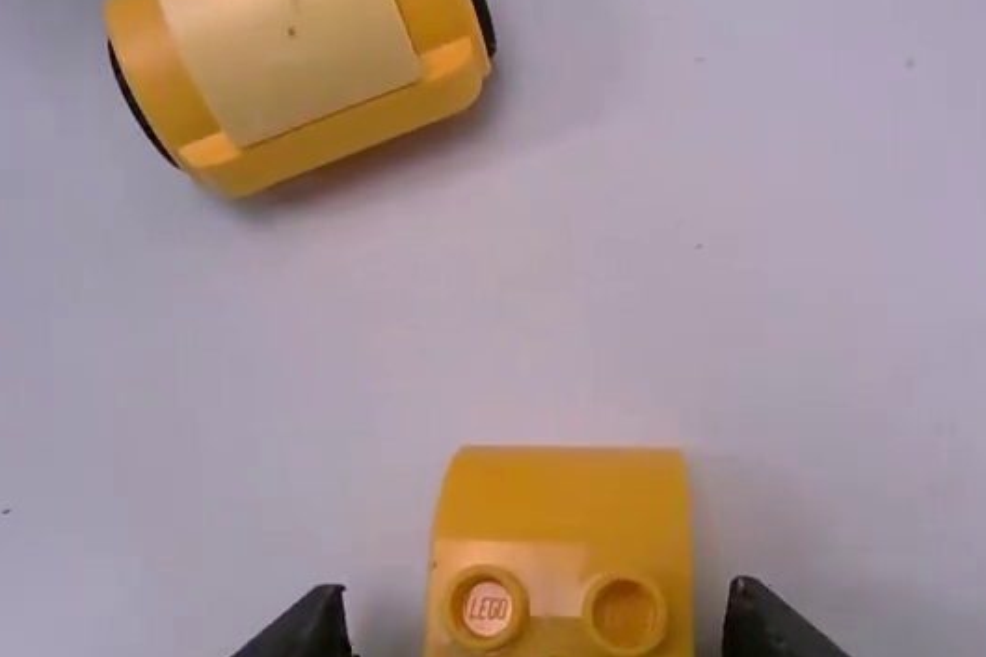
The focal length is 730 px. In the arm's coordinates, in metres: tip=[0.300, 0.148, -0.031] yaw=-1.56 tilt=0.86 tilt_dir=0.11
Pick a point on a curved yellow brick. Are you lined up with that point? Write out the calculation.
Curved yellow brick: at (559, 544)
Where the gripper would land if lowered straight down: (537, 624)
Error right in the image ≈ 0.004 m
Error up in the image ≈ 0.008 m
Image right, in the arm's axes = (cos(yaw), sin(yaw)) = (cos(-1.56), sin(-1.56)) = (0.011, -1.000)
Image up, in the arm's axes = (-sin(yaw), cos(yaw)) = (1.000, 0.011)
Move = error right × image right + error up × image up = 0.004 × (0.011, -1.000) + 0.008 × (1.000, 0.011) = (0.008, -0.004) m
New position = tip + move = (0.300, 0.148) + (0.008, -0.004) = (0.308, 0.144) m
Distance to move = √(0.008² + (-0.004)²) = 0.009 m
Lined up (within 0.02 m)? 0.009 < 0.02, so yes
